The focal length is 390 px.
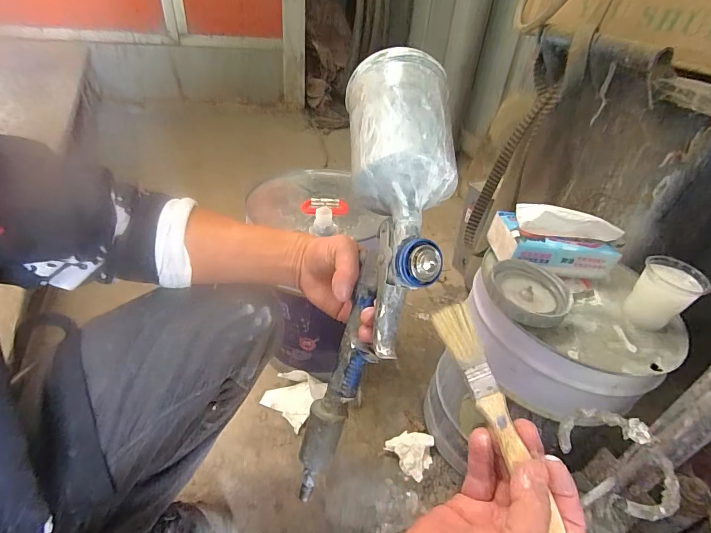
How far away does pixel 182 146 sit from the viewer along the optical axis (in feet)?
5.732

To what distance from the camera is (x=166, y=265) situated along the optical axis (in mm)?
365

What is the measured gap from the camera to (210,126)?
1.783m

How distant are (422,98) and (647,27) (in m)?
0.490

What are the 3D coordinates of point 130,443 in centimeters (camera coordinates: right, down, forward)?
(-20.9, 16.4, 36.2)

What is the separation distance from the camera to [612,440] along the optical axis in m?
0.462

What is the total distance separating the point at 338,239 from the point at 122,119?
1.704 m

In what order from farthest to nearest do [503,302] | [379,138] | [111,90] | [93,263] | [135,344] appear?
1. [111,90]
2. [503,302]
3. [135,344]
4. [93,263]
5. [379,138]

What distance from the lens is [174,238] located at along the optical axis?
0.366 metres

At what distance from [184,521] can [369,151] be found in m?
0.544

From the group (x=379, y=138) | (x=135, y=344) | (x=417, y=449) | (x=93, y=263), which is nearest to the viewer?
(x=379, y=138)

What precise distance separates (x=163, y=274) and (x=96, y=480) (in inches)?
7.51

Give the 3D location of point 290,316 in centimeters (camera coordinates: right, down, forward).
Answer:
(-11.2, 8.6, 67.1)

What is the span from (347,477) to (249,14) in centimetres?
178.7

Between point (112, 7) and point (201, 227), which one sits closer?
point (201, 227)

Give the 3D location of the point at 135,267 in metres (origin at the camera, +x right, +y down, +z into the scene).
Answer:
(-0.212, 0.001, 0.378)

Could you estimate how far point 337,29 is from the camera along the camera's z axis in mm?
1846

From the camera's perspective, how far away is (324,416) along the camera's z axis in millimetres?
360

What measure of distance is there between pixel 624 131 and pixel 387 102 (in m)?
0.519

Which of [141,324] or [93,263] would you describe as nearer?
[93,263]

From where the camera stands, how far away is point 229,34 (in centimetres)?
168.0

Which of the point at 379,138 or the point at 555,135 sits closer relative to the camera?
the point at 379,138

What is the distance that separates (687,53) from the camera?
497mm
